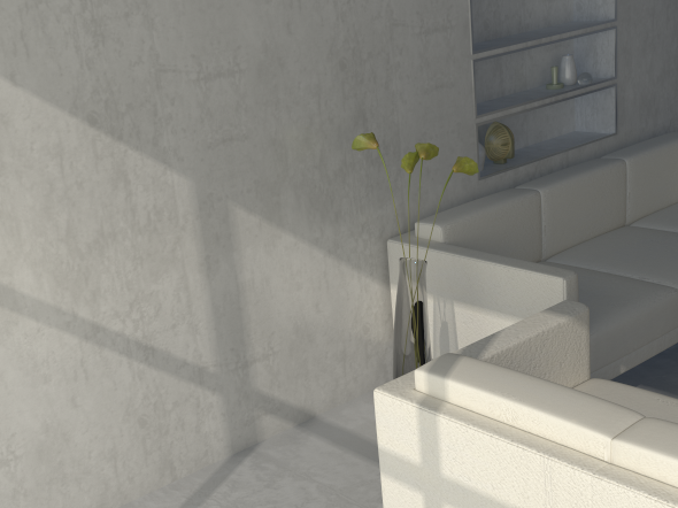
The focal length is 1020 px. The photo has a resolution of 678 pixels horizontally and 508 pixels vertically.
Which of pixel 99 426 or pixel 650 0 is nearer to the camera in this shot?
pixel 99 426

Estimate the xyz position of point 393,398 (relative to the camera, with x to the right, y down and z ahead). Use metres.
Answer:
(0.13, 0.36, 2.56)

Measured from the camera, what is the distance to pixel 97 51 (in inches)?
117

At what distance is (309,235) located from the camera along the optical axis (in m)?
3.63

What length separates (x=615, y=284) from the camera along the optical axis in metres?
3.78

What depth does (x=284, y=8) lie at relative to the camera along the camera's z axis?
3395mm

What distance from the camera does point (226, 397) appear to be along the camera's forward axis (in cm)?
351

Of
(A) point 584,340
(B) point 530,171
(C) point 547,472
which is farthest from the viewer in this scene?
(B) point 530,171

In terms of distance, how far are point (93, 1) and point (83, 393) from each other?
1.19 m

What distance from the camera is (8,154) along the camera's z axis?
2.83m

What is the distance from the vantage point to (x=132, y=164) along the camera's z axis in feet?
10.2

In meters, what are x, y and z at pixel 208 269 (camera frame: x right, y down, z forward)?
(-0.43, 0.05, 3.36)

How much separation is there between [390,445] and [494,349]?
1.33 ft

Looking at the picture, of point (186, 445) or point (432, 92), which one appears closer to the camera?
point (186, 445)

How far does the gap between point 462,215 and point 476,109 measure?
20.1 inches

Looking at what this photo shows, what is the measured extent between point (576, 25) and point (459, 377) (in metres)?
2.56

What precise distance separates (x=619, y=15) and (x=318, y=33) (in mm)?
1729

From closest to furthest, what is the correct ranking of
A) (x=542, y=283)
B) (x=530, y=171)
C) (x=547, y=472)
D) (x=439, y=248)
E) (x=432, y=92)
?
(x=547, y=472)
(x=542, y=283)
(x=439, y=248)
(x=432, y=92)
(x=530, y=171)

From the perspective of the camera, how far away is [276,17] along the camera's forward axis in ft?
11.1

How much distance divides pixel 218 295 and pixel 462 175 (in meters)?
1.22

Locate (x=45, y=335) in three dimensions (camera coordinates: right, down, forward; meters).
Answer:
(-0.88, 0.24, 3.00)

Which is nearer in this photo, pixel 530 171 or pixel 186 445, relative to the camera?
pixel 186 445

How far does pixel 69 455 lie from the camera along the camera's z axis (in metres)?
3.13
